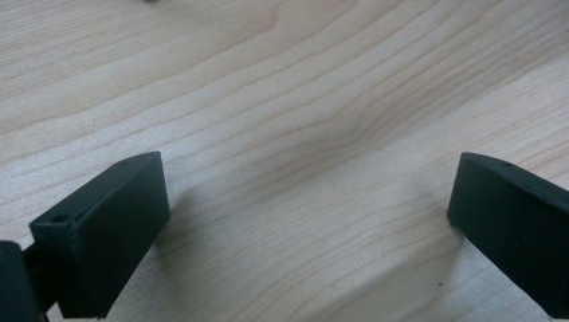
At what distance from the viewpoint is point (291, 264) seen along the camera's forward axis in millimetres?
121

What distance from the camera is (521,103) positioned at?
0.147 meters

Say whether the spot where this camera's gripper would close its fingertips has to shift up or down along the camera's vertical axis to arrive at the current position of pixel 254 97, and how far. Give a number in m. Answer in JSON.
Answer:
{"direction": "up", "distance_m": 0.040}

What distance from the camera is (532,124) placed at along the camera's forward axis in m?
0.143

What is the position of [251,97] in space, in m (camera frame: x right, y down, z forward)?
(-0.017, -0.032, 0.147)

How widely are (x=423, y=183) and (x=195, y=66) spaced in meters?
0.127

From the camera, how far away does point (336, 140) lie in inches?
5.50

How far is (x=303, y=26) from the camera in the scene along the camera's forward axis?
16.1 cm

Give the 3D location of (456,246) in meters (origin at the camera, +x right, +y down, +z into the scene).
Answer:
(0.074, 0.036, 0.123)

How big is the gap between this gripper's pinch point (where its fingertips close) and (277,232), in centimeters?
2.9

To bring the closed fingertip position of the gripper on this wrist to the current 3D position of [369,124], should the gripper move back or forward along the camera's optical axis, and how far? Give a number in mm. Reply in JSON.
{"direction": "forward", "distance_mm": 29}

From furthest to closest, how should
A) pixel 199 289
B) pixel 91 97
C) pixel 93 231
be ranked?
pixel 91 97
pixel 199 289
pixel 93 231

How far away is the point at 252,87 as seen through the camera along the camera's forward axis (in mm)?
149

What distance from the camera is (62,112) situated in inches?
5.65

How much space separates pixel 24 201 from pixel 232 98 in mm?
104

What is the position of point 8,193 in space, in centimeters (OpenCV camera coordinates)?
(-12.3, 1.4, 12.9)

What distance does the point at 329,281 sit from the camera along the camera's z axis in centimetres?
11.9

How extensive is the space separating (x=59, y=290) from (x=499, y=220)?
4.24 inches

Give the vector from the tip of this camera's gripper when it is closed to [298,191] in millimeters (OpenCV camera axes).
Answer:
(-3, 6, 18)

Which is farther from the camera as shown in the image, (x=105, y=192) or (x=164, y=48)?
(x=164, y=48)

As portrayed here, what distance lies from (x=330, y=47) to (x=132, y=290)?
0.148 m

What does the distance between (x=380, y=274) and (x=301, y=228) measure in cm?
3.7

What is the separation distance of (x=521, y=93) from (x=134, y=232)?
0.608 feet

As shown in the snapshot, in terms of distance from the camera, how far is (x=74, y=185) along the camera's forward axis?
0.130 m

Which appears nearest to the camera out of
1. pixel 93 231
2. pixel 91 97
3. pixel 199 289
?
pixel 93 231

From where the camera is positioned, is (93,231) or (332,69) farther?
(332,69)
